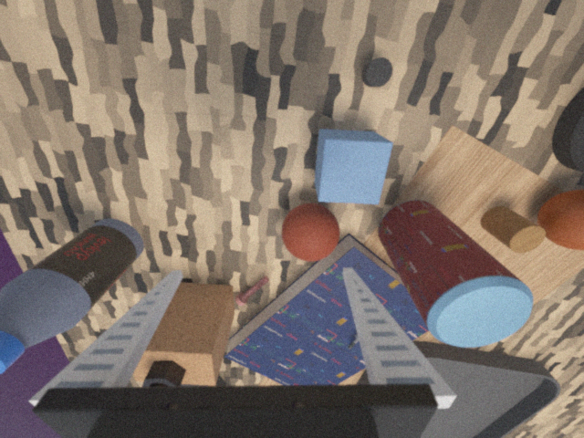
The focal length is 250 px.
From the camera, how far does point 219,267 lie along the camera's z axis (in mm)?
299

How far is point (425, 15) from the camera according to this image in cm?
18.3

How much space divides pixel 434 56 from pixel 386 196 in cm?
12.2

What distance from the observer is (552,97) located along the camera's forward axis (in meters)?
0.207

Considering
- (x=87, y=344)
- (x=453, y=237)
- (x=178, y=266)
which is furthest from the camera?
(x=87, y=344)

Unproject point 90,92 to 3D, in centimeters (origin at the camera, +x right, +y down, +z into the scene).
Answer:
(-17.2, -10.8, 21.0)

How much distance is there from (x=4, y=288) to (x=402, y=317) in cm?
37.2

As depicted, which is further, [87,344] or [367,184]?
[87,344]

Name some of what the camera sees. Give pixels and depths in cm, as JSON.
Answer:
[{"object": "can", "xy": [453, 277], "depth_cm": 15.8}, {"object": "nut", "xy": [164, 374], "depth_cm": 22.4}, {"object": "bottle", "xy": [64, 286], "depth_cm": 19.2}, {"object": "box", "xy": [192, 332], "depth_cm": 25.0}, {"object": "ball", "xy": [310, 232], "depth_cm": 21.2}, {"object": "cap", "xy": [377, 72], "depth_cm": 18.6}]

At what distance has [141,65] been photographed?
0.200 m

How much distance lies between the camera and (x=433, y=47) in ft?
0.630

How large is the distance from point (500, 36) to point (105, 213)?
39.4cm

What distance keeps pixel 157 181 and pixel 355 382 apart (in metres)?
0.429

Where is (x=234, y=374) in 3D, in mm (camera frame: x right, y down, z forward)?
(-94, 257, 406)

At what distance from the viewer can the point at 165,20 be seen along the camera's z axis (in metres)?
0.186

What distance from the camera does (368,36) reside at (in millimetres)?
189

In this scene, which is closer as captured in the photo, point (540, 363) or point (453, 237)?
point (453, 237)

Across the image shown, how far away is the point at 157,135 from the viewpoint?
226 millimetres
